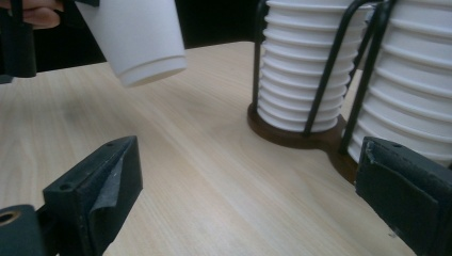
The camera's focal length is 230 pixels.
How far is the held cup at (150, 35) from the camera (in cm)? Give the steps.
True size ≈ 6.8 cm
Edge pixels: (99, 46), (180, 30)
Size in pixels = sqrt((180 - 99)^2 + (46 - 30)^2) = 83 px
Depth = focal length * true size / size in pixels = 230 * 6.8 / 83 = 18.8 cm
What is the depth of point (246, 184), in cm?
18.6
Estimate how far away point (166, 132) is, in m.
0.248
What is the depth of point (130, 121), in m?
0.266
